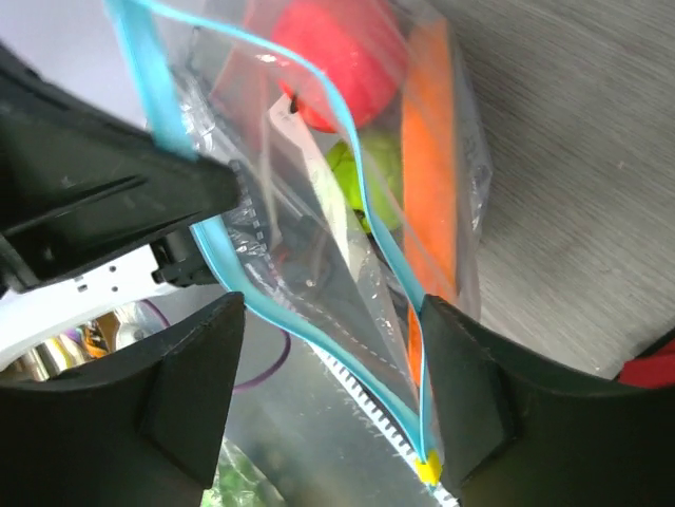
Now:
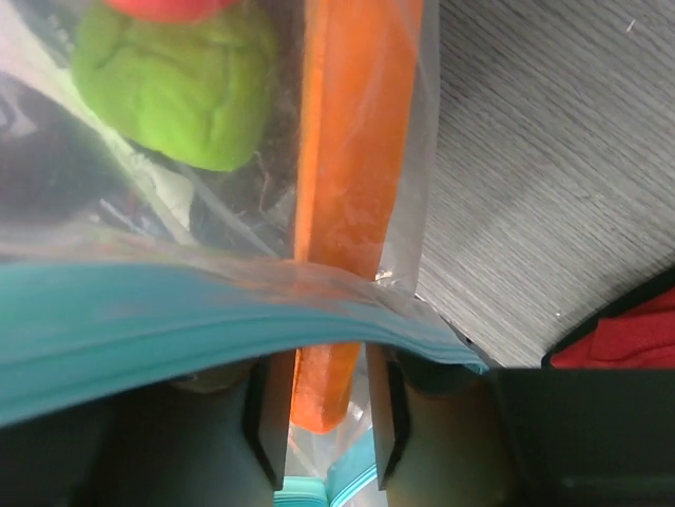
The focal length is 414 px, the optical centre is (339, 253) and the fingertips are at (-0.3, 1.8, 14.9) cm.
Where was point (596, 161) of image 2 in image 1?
[611, 245]
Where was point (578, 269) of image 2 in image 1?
[609, 328]
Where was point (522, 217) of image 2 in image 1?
[563, 285]
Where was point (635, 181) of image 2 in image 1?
[640, 260]
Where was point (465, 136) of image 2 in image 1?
[521, 227]
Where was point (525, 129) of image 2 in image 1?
[562, 223]
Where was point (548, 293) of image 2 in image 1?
[588, 349]
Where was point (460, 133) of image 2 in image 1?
[517, 225]
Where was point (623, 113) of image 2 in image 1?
[625, 214]
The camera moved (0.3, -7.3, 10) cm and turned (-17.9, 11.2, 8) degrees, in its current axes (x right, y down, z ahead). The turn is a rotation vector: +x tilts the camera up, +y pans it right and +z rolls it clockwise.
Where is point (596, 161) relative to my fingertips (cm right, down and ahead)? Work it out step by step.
Match in image 1: (611, 245)
Lens distortion: small
Corrected for the turn = (611, 245) rotated by (17.9, -11.2, -8) degrees = (508, 86)
Parallax in x = 508 - 596 = -88 px
Pixels from centre = 508 - 339 = 169 px
Depth = (focal length * move right - pixels from centre * move ahead) / parallax = (414 * 0.3 - 169 * 10) / (-88) = (124.2 - 1690) / (-88) = -1565.8 / (-88) = 17.8 cm
Right of the camera ≈ 11.2 cm
Down from the camera ≈ -4.0 cm
Offset = (right, down, depth) - fingertips = (11.2, -4.0, 17.8) - (-0.3, 1.8, 14.9) = (11.5, -5.8, 2.9) cm
Would closing now pinch that exact spot? no
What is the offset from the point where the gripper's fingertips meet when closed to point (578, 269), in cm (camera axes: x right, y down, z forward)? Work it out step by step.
Match in image 1: (609, 328)
Lens distortion: small
Corrected for the turn = (609, 328) rotated by (17.9, -11.2, -8) degrees = (505, 167)
Parallax in y = 167 - 269 = -102 px
Pixels from centre = 167 - 253 = -86 px
Depth = (focal length * move down - pixels from centre * move ahead) / parallax = (414 * (-7.3) - (-86) * 10) / (-102) = (-3022.2 - (-860)) / (-102) = -2162.2 / (-102) = 21.2 cm
Right of the camera ≈ 12.4 cm
Down from the camera ≈ 0.9 cm
Offset = (right, down, depth) - fingertips = (12.4, 0.9, 21.2) - (-0.3, 1.8, 14.9) = (12.7, -0.9, 6.3) cm
Would closing now pinch that exact spot? no
